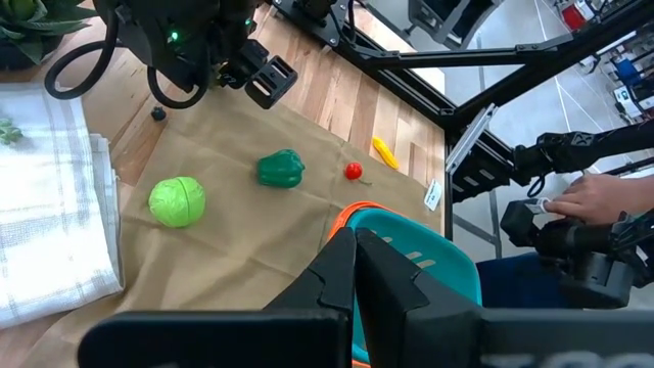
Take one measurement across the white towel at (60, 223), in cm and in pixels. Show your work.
Real span ≈ 18.5 cm
Edges: (60, 101), (60, 311)
Apparent span = 311 - 101 = 210 px
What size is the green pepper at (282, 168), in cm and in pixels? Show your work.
Real span ≈ 5.6 cm
Edges: (258, 168), (305, 168)
Apparent span = 305 - 258 = 47 px
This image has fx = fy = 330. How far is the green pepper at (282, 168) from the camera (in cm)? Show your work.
Depth = focal length * real span / apparent span = 330 * 5.6 / 47 = 39.3 cm
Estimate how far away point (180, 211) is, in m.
0.312
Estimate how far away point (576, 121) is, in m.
3.833
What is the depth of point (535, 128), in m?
3.056
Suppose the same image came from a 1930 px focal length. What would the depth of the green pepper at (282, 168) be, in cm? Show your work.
Depth = focal length * real span / apparent span = 1930 * 5.6 / 47 = 230.0 cm
